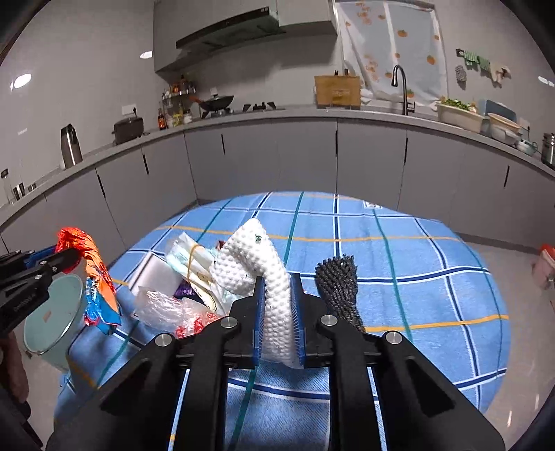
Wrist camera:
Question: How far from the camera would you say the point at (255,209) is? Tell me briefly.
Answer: I'd say 44.0 centimetres.

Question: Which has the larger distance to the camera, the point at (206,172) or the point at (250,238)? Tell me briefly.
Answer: The point at (206,172), I'd say.

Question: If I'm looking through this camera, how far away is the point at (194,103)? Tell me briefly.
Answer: The depth is 200.1 centimetres.

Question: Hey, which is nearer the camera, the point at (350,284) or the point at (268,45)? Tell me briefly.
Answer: Should be the point at (350,284).

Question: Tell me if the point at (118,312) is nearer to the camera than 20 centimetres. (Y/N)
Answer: Y.

